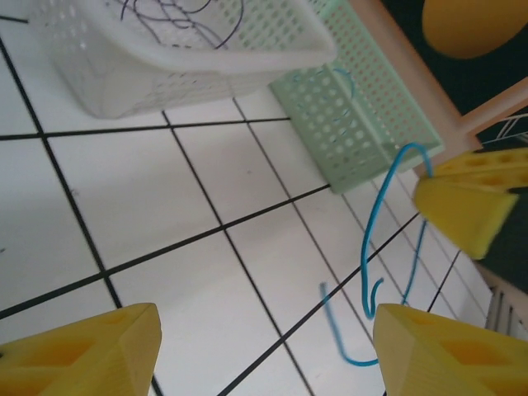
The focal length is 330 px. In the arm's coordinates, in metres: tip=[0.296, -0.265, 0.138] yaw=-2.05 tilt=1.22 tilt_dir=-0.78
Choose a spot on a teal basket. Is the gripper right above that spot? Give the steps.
Teal basket: at (355, 113)
Spot straight below the gripper: (117, 377)
Offset right in the image ≈ 0.157 m
Offset up in the image ≈ 0.259 m
Image right, in the arm's axes = (cos(yaw), sin(yaw)) = (cos(-2.05), sin(-2.05)) = (-0.461, -0.887)
Image up, in the arm's axes = (-sin(yaw), cos(yaw)) = (0.887, -0.461)
Move = offset right · image right + offset up · image up = 0.157 · (-0.461, -0.887) + 0.259 · (0.887, -0.461) = (0.157, -0.259) m
New position = tip + move = (0.296, -0.265) + (0.157, -0.259) = (0.453, -0.524) m
Length of the move = √(0.157² + (-0.259)²) = 0.303 m
Lined up (within 0.02 m)? 0.303 ≥ 0.02, so no
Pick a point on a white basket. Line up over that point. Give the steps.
White basket: at (130, 57)
Spot straight below the gripper: (117, 377)
Offset right in the image ≈ -0.059 m, after correcting for the viewing angle (in raw pixels, the point is right of the landing spot)
Offset up in the image ≈ 0.115 m
Image right, in the arm's axes = (cos(yaw), sin(yaw)) = (cos(-2.05), sin(-2.05)) = (-0.461, -0.887)
Image up, in the arm's axes = (-sin(yaw), cos(yaw)) = (0.887, -0.461)
Move = offset right · image right + offset up · image up = -0.059 · (-0.461, -0.887) + 0.115 · (0.887, -0.461) = (0.129, -0.001) m
New position = tip + move = (0.296, -0.265) + (0.129, -0.001) = (0.425, -0.266) m
Length of the move = √(0.129² + (-0.001)²) = 0.129 m
Lined up before moving (within 0.02 m)? 0.129 ≥ 0.02, so no
